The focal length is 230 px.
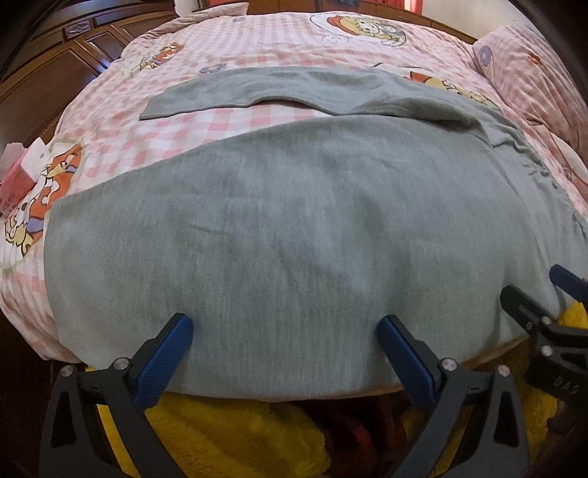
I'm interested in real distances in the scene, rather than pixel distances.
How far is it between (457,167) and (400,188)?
6.9 cm

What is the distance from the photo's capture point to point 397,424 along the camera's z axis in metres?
0.23

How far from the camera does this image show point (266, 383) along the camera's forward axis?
0.313 ft

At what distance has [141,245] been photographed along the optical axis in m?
0.12

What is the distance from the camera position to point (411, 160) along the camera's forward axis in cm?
12.8

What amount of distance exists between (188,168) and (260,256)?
85 millimetres

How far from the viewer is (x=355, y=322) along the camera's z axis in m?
0.10

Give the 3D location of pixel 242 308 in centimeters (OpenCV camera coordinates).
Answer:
(-2.0, 2.7, 10.3)

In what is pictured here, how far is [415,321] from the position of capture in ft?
0.30

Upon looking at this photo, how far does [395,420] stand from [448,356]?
0.26 metres

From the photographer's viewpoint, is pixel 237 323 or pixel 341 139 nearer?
pixel 237 323

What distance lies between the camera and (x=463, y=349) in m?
0.08

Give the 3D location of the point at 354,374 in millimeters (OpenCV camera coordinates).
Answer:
(33, 59, 93)

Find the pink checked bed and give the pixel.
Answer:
(257,44)

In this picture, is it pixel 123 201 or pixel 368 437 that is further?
pixel 368 437

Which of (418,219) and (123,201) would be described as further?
(123,201)

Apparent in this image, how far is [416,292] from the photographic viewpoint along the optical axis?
0.319 feet

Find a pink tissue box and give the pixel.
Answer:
(15,173)

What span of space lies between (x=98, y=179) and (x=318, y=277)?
0.21m
